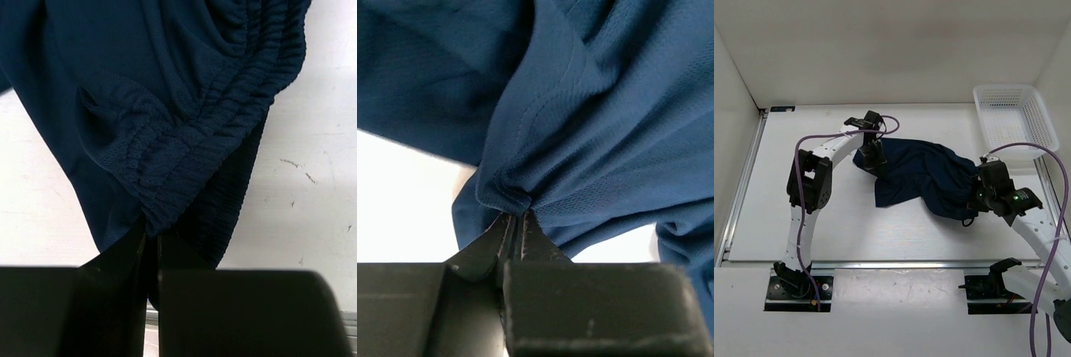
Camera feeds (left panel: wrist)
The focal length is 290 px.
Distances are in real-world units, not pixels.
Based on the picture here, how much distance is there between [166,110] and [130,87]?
0.033 metres

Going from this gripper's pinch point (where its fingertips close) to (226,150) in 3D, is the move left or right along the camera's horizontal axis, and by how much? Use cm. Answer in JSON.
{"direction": "right", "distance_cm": 3.3}

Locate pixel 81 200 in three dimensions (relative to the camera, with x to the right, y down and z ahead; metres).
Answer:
(-0.086, 0.019, 0.254)

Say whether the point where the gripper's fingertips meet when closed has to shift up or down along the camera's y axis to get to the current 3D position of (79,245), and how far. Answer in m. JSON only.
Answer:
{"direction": "down", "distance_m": 0.050}

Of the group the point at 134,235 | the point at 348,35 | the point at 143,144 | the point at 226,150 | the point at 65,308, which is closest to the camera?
the point at 65,308

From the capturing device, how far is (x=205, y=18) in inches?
7.08

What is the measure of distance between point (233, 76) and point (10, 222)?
274 millimetres

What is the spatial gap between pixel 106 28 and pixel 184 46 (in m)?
0.062

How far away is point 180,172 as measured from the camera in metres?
0.130

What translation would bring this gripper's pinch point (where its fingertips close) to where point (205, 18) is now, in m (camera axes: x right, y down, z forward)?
(0.028, -0.117, 0.031)

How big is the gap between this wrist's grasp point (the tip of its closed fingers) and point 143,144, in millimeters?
37

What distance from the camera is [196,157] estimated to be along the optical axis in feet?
0.434

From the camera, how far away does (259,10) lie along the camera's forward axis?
175 mm

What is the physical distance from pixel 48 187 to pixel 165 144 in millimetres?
195

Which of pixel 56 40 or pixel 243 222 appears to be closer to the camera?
pixel 56 40

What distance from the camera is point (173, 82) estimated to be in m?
0.178

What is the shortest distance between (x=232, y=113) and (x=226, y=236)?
2.51 inches

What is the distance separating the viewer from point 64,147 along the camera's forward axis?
0.248 metres

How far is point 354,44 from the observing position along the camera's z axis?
0.710ft

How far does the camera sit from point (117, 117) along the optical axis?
181 mm

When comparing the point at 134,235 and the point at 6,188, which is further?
the point at 6,188

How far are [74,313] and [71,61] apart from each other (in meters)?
0.220

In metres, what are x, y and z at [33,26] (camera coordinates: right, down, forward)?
(-0.114, -0.119, 0.225)

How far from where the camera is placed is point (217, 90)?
0.168 meters

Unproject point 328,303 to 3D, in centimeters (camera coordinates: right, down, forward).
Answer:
(1.6, 1.4, 3.2)

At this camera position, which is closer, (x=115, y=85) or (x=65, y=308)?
(x=65, y=308)

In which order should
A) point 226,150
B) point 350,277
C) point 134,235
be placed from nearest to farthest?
1. point 134,235
2. point 226,150
3. point 350,277
